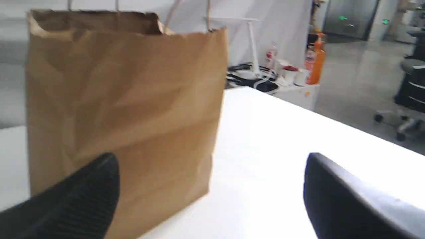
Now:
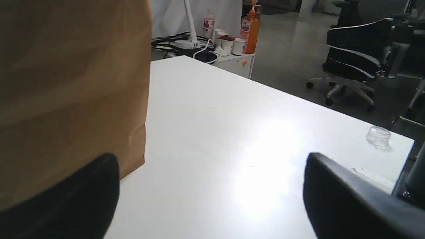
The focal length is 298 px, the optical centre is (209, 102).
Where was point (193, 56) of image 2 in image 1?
[254, 86]
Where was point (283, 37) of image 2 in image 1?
[349, 66]
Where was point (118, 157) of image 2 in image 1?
[185, 186]
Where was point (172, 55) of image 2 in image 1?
[234, 84]
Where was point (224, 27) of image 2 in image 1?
[287, 57]
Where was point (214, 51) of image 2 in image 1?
[276, 82]
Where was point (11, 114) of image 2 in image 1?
[109, 144]
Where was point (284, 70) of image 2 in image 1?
[349, 102]
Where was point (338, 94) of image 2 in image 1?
[412, 129]
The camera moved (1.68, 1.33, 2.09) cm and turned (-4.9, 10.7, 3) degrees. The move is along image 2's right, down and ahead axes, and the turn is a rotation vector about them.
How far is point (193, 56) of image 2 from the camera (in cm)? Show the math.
In image 1: (254, 86)
Lens distortion: small
With the camera's turn undone = (254, 86) rotated by (4.9, -10.7, -3) degrees = (197, 60)
Parallax in x = 197 - 193 = 4 px, too small to triangulate
Depth ≈ 143.9 cm
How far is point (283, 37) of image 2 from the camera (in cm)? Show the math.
In image 1: (349, 66)
Lens distortion: small
With the camera's turn undone = (349, 66) rotated by (4.9, -10.7, -3) degrees = (285, 37)
Parallax in x = 285 - 283 = 2 px, too small to triangulate
Depth ≈ 493.5 cm
